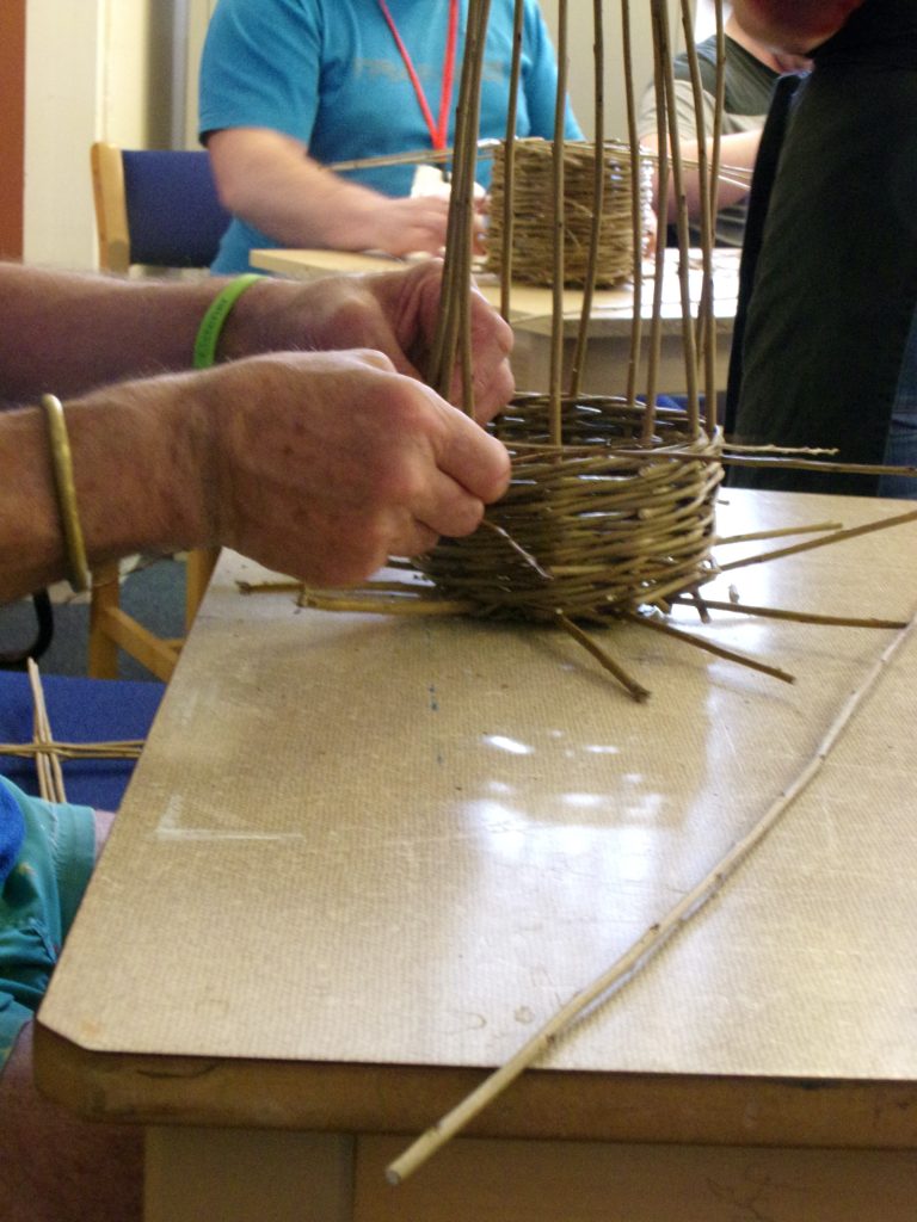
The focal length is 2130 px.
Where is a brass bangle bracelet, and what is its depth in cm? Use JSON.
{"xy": [66, 493], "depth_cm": 83.0}
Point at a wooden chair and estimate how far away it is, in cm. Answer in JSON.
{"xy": [161, 241], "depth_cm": 239.7}
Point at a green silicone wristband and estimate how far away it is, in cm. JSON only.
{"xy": [219, 319], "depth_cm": 109.6}
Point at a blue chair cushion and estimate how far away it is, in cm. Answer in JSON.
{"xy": [172, 208], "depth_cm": 239.6}
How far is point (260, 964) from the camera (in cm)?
70.8
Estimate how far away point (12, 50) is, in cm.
233.6
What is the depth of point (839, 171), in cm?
124.5
